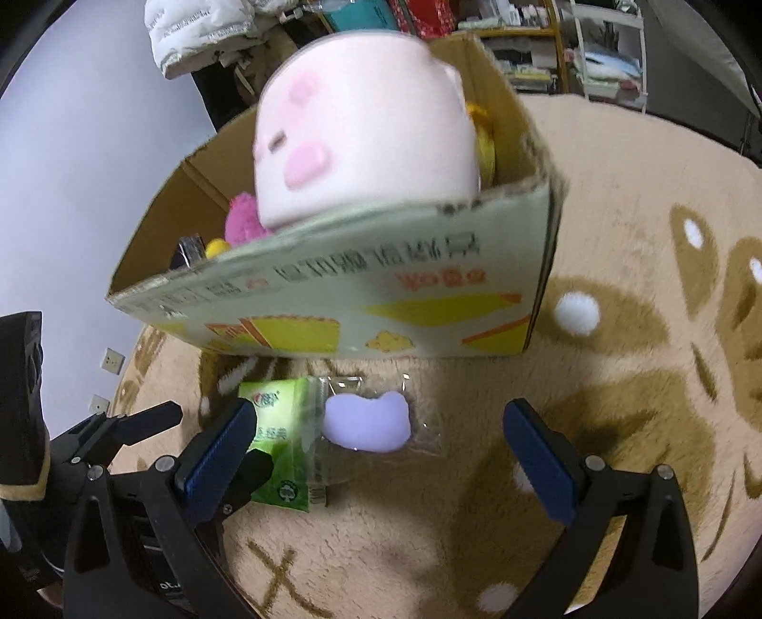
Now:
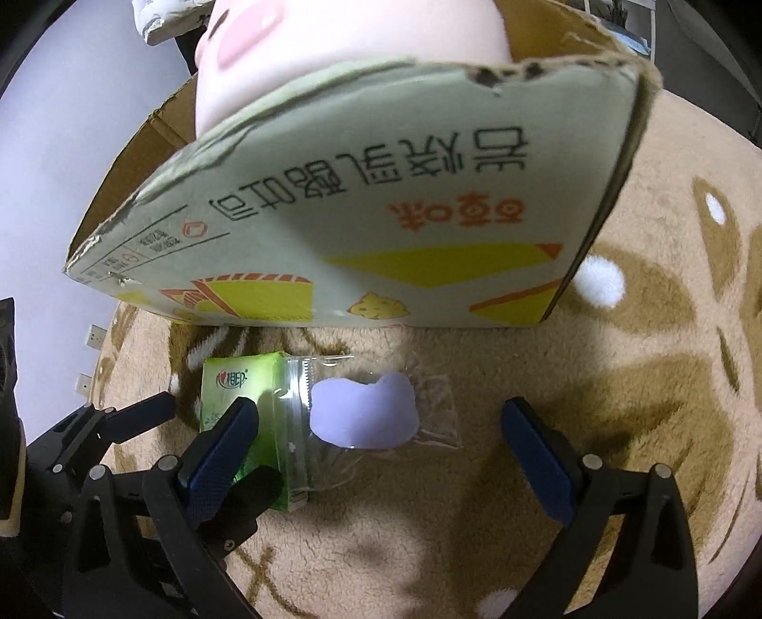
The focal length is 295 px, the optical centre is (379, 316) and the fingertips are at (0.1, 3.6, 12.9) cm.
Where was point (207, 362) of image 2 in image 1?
[242, 386]
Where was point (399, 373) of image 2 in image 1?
[397, 392]
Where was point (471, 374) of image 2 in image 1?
[465, 394]
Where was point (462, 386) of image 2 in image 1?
[457, 405]
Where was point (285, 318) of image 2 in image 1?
[312, 350]
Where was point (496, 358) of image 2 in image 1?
[487, 380]
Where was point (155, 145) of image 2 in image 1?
[187, 189]
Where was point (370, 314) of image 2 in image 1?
[383, 348]
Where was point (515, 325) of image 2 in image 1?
[501, 354]
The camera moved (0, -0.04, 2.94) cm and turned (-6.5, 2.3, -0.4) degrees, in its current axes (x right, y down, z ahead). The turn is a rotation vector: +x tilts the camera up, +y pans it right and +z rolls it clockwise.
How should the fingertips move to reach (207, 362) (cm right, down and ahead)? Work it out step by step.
In image 1: (242, 386)
Lens distortion: too large to triangulate
Depth by eye ≈ 13.6 cm
Right of the camera ≈ -9.1 cm
Down from the camera ≈ 2.5 cm
From the fingertips = (right, down, depth) - fingertips = (-9.1, 2.5, 13.6) - (0.1, 3.6, 12.9) = (-9.2, -1.1, 0.7) cm
If I closed now, would that point be between the fingertips? no
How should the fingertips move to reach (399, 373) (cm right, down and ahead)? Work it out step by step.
In image 1: (397, 392)
Lens distortion: too large to triangulate
Depth by eye ≈ 11.7 cm
Right of the camera = (x - centre x) * depth / focal length = (399 - 379) * 11.7 / 295 = 0.8 cm
Down from the camera = (y - centre y) * depth / focal length = (373 - 316) * 11.7 / 295 = 2.3 cm
From the fingertips = (right, down, depth) - fingertips = (0.8, 2.3, 11.7) - (0.1, 3.6, 12.9) = (0.7, -1.3, -1.2) cm
If I closed now, would that point be between the fingertips? maybe
